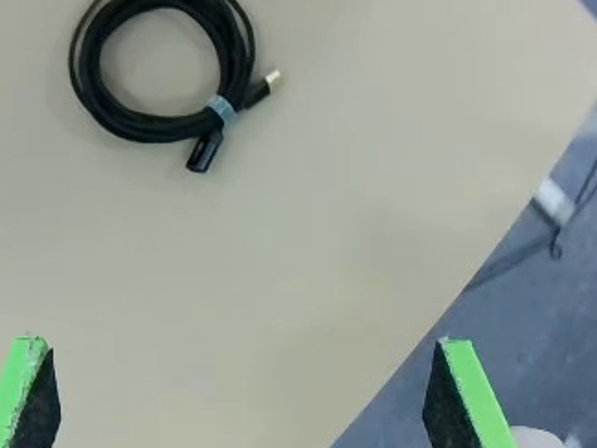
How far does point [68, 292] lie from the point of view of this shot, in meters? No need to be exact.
0.44 meters.
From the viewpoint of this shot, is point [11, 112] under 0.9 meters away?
Yep.
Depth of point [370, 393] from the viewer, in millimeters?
483 millimeters.
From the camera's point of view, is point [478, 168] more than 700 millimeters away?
Nope.
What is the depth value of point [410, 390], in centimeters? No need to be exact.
145 centimeters.
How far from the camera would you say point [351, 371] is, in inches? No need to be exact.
19 inches.
